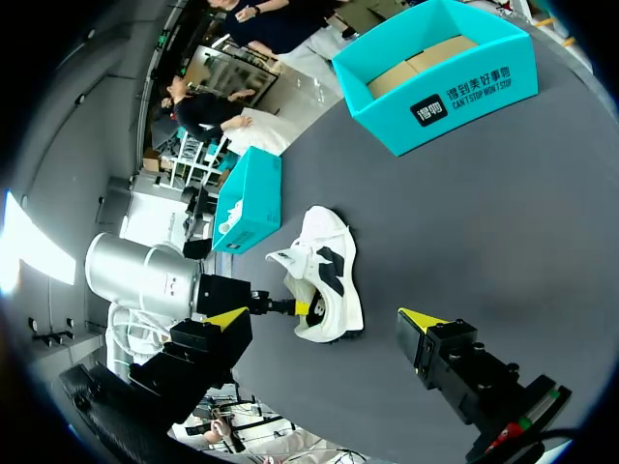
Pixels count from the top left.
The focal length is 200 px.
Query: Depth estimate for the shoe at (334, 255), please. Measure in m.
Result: Maybe 0.387 meters.
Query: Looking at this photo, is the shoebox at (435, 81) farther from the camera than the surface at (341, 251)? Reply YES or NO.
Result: NO
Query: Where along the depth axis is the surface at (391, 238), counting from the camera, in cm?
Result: About 35.5 centimeters.
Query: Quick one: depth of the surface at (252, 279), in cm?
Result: Close to 74.4 centimeters.
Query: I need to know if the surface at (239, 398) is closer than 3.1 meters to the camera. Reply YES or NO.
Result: YES
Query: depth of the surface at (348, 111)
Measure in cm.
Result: Close to 50.0 centimeters.
